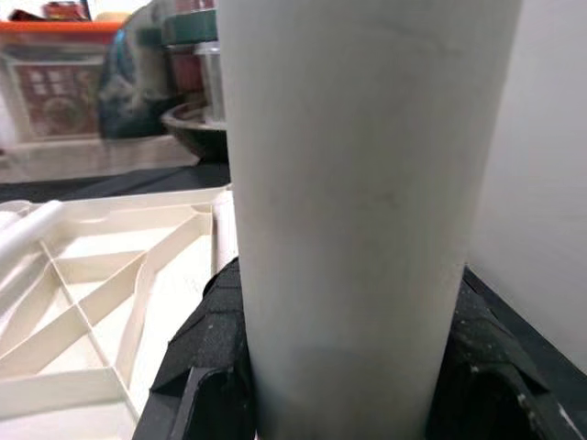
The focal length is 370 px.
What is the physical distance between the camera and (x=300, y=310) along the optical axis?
0.053m

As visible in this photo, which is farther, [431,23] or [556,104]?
[556,104]

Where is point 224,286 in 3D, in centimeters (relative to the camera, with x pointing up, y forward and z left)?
(-1.4, 7.5, 1.4)

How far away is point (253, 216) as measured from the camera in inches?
2.14

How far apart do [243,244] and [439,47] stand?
3.7 cm

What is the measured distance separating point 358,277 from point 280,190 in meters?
0.016

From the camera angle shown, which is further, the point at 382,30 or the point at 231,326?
the point at 231,326

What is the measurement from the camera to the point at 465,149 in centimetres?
5.0

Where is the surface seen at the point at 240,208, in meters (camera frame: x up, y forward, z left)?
(0.001, 0.056, 0.008)

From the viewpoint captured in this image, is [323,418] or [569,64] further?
[569,64]

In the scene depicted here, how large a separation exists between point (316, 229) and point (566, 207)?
400 mm

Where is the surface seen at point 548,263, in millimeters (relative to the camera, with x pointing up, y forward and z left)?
(-50, 381, -263)

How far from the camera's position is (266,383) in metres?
0.061

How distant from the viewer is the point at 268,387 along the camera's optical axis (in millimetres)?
61

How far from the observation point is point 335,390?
57mm

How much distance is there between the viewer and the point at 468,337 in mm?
62

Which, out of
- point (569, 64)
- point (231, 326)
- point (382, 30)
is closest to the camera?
point (382, 30)

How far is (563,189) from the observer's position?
357 mm

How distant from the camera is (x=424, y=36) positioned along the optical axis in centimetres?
4.3

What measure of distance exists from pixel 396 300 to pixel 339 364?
1.3cm

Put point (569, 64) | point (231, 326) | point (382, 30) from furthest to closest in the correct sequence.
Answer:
point (569, 64) > point (231, 326) > point (382, 30)
